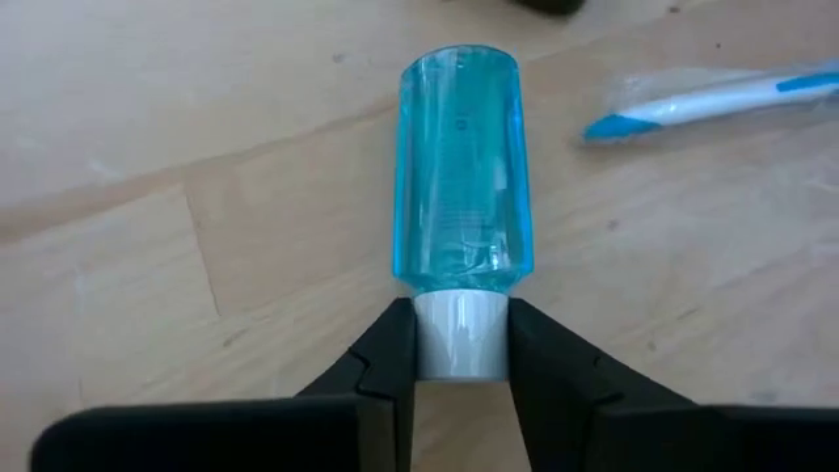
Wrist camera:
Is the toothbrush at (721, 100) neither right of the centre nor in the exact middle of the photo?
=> no
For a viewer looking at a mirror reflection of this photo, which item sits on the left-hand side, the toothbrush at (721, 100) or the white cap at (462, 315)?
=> the toothbrush
